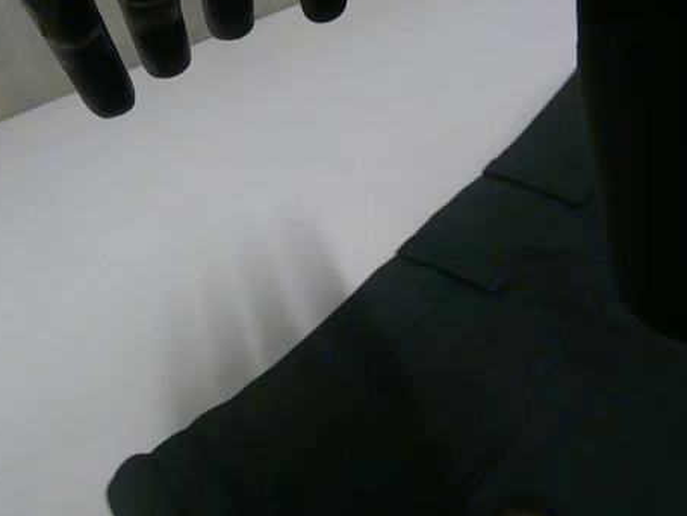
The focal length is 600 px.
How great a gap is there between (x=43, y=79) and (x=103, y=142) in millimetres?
207

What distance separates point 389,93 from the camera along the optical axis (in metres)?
0.45

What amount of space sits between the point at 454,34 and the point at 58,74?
1.508 feet

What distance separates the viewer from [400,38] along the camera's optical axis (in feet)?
1.73

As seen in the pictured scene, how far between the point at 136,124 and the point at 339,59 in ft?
0.66

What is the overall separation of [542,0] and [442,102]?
17.0 centimetres

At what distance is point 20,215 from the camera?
18.67 inches

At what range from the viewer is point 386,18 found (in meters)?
0.58

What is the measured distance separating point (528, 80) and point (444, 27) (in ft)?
0.48

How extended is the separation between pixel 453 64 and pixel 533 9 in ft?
0.33

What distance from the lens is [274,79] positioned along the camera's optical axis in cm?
54.1

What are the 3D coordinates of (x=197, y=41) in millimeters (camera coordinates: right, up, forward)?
(-174, 258, 700)

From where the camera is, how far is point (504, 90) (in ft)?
1.31

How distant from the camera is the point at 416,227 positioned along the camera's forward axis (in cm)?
31.3

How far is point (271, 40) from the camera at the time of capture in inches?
24.85

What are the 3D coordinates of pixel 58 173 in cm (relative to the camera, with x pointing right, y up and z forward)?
(-25.2, 7.5, 52.0)

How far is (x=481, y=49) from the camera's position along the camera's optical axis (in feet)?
1.50

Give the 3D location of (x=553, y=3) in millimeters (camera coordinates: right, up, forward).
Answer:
(174, 211, 487)
